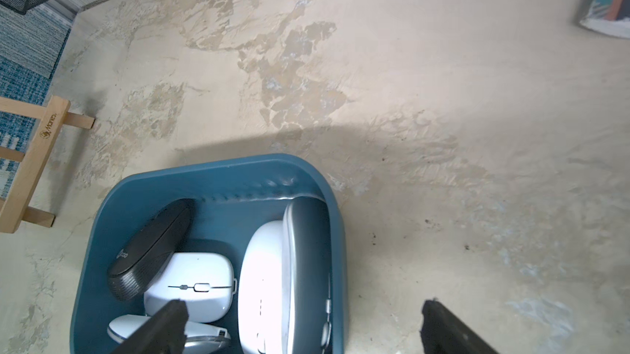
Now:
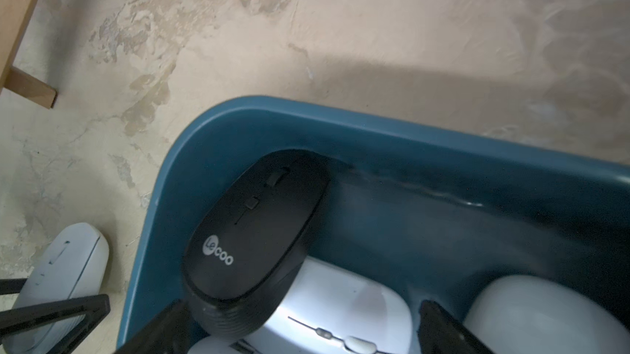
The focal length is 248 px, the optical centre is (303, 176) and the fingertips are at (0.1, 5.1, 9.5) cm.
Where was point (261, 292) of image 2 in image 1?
[139, 265]
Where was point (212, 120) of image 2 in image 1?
[114, 192]
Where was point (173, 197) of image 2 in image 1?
[101, 238]
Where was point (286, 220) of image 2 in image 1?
[154, 230]
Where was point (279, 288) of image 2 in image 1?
[152, 264]
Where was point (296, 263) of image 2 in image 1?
[164, 251]
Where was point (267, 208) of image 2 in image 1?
[149, 228]
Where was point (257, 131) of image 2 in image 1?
[143, 193]
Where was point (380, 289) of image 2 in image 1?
[212, 254]
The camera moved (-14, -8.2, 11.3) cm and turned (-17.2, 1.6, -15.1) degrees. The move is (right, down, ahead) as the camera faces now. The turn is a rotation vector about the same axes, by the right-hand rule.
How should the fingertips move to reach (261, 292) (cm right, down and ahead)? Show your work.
Match in image 1: (139, 265)
Lens distortion: small
Without the rotation = (139, 265) rotated by (17.2, -1.6, 15.1) degrees = (127, 144)
Disparity in y = 144 - 292 = -148 px
Pixels from centre = 144 - 176 = -32 px
Depth = (focal length · move down - pixels from centre · move ahead) / disparity = (248 · (-8.2) - (-32) · 11.3) / (-148) = (-2033.6 - (-361.6)) / (-148) = -1672 / (-148) = 11.3 cm
Right of the camera ≈ -1.9 cm
Down from the camera ≈ 5.0 cm
From the fingertips = (right, down, depth) - fingertips = (-1.9, 5.0, 11.3) - (0.1, 5.1, 9.5) = (-2.0, -0.1, 1.8) cm
Between the fingers? no
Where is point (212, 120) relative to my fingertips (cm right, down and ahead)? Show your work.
Match in image 1: (114, 192)
Lens distortion: small
Without the rotation = (114, 192) rotated by (17.2, -1.6, 15.1) degrees = (104, 61)
Disparity in x = 104 - 212 = -108 px
Pixels from centre = 104 - 303 = -199 px
Depth = (focal length · move right - pixels from centre · move ahead) / disparity = (248 · (-14) - (-199) · 11.3) / (-108) = (-3472 - (-2248.7)) / (-108) = -1223.3 / (-108) = 11.3 cm
Right of the camera ≈ -4.2 cm
Down from the camera ≈ -2.4 cm
From the fingertips = (right, down, depth) - fingertips = (-4.2, -2.4, 11.3) - (0.1, 5.1, 9.5) = (-4.3, -7.5, 1.8) cm
Between the fingers? no
